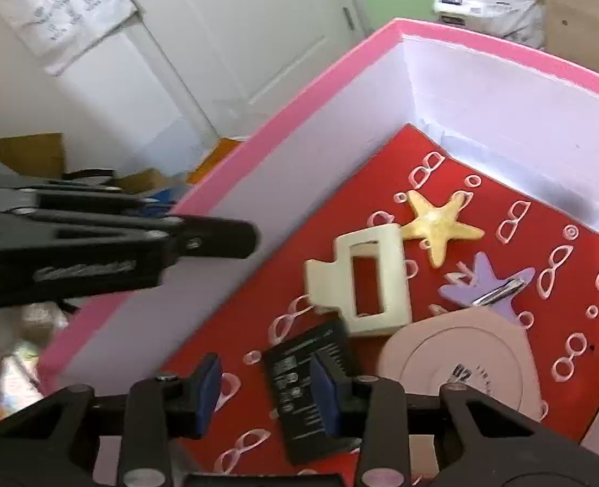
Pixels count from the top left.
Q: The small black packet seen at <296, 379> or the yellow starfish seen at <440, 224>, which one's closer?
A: The small black packet
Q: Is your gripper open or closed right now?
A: It's open.
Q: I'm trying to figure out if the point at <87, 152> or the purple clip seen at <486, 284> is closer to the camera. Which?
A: The purple clip seen at <486, 284>
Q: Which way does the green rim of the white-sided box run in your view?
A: The rim is pink, not green.
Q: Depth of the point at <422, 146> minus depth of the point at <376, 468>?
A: 0.200 metres
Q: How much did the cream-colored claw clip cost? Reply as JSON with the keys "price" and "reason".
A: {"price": null, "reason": "The photo doesn't show what the clip cost."}
